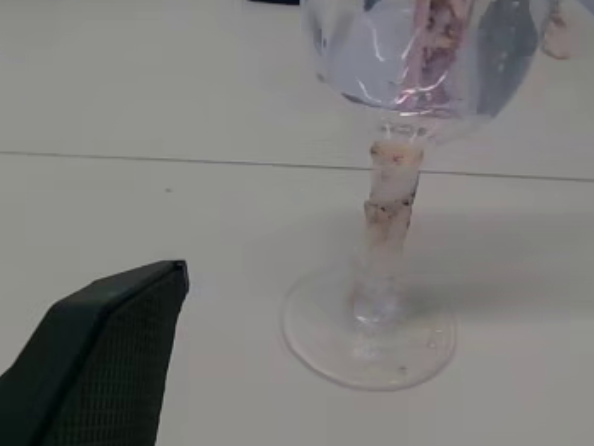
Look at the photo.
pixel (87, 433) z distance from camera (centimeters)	6.8
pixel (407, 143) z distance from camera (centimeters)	22.0
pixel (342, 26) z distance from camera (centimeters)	20.4
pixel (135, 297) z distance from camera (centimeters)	8.3
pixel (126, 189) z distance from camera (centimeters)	33.6
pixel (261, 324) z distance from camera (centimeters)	26.9
